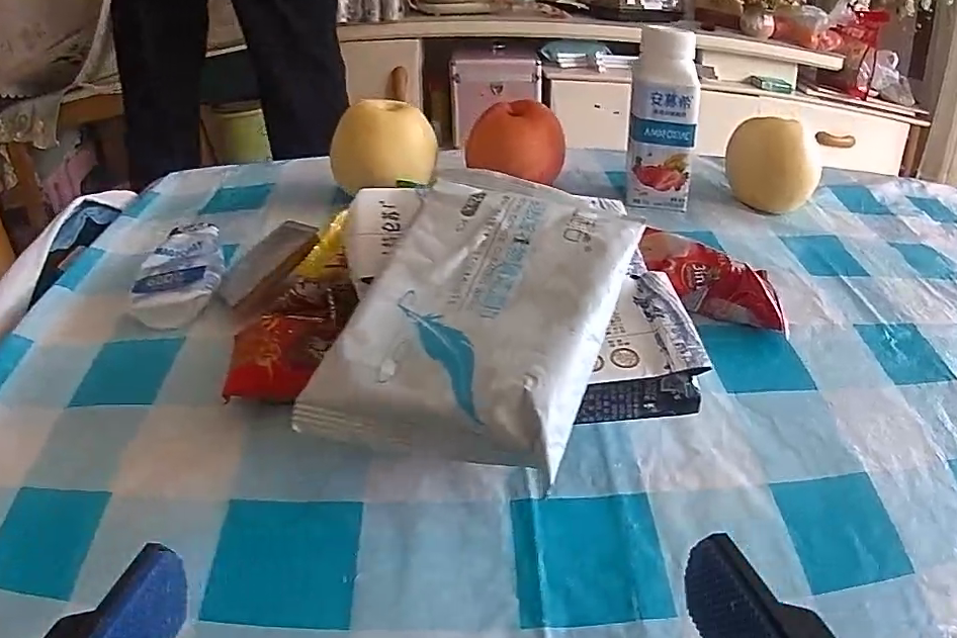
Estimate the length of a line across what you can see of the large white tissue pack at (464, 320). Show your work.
Physical size ~ 9.1 cm
Endpoints: (373, 284), (592, 371)
Size in pixels = sqrt((592 - 373)**2 + (371 - 284)**2) = 236 px
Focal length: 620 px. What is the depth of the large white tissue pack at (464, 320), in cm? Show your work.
Depth = focal length * physical size / size in pixels = 620 * 9.1 / 236 = 23.9 cm
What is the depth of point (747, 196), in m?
0.456
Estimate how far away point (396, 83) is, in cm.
139.0
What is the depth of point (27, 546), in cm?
23.5
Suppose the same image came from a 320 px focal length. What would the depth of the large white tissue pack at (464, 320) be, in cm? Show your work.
Depth = focal length * physical size / size in pixels = 320 * 9.1 / 236 = 12.3 cm
